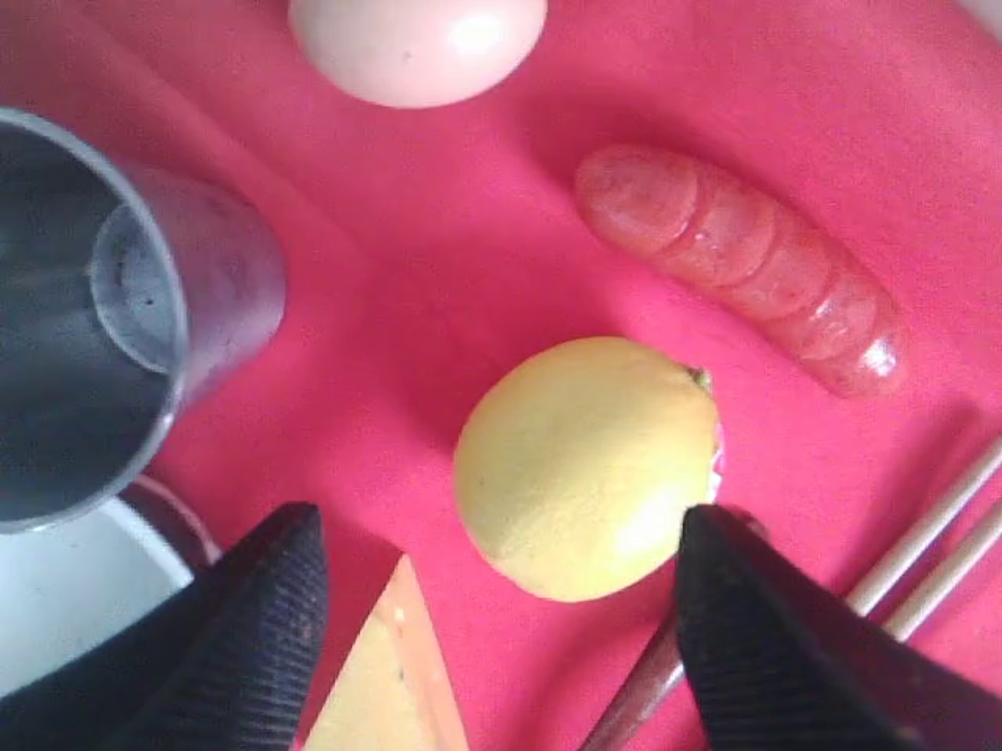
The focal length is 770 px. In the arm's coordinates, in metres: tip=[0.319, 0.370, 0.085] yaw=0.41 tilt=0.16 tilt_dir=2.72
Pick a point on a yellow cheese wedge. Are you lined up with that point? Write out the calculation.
Yellow cheese wedge: pixel (392, 703)
Where the gripper would land: (526, 445)
Offset right in the image: about -0.033 m
Offset up in the image: about -0.075 m
Image right, in the arm's axes = (cos(yaw), sin(yaw)) = (cos(0.41), sin(0.41)) = (0.917, 0.399)
Image up, in the arm's axes = (-sin(yaw), cos(yaw)) = (-0.399, 0.917)
Move = offset right * image right + offset up * image up = -0.033 * (0.917, 0.399) + (-0.075) * (-0.399, 0.917) = (0.000, -0.082) m
New position = tip + move = (0.319, 0.370) + (0.000, -0.082) = (0.319, 0.288) m
Length of the move = sqrt(0.000^2 + (-0.082)^2) = 0.082 m
Lined up (within 0.02 m)? 0.082 >= 0.02, so no
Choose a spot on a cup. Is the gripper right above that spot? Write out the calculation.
Cup: pixel (144, 277)
Where the gripper would land: (526, 445)
Offset right in the image: about -0.111 m
Offset up in the image: about 0.025 m
Image right, in the arm's axes = (cos(yaw), sin(yaw)) = (cos(0.41), sin(0.41)) = (0.917, 0.399)
Image up, in the arm's axes = (-sin(yaw), cos(yaw)) = (-0.399, 0.917)
Move = offset right * image right + offset up * image up = -0.111 * (0.917, 0.399) + 0.025 * (-0.399, 0.917) = (-0.112, -0.021) m
New position = tip + move = (0.319, 0.370) + (-0.112, -0.021) = (0.207, 0.349) m
Length of the move = sqrt((-0.112)^2 + (-0.021)^2) = 0.114 m
Lined up (within 0.02 m)? 0.114 >= 0.02, so no
